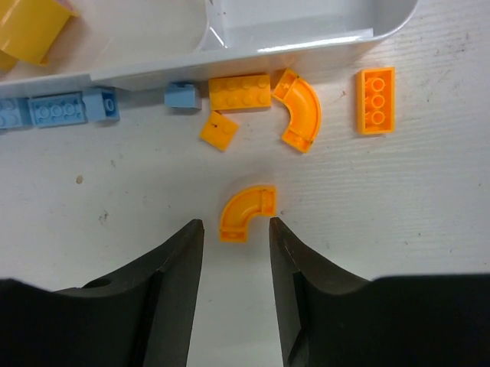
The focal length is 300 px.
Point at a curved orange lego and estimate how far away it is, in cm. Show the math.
Location: (293, 91)
Endpoints: (289, 70), (307, 151)
Apparent size = √((307 - 289)² + (151 - 70)²) = 83 px
True size ≈ 4.3 cm
Depth = focal length · true size / apparent size = 300 · 4.3 / 83 = 15.5 cm
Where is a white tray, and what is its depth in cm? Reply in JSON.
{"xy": [128, 45], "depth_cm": 16.1}
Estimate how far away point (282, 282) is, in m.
0.095
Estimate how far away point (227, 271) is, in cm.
18.8
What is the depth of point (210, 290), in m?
0.192
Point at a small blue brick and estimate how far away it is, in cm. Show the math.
Location: (99, 99)
Endpoints: (84, 105), (117, 103)
Apparent size = √((117 - 84)² + (105 - 103)²) = 33 px
True size ≈ 1.7 cm
Depth = focal length · true size / apparent size = 300 · 1.7 / 33 = 15.5 cm
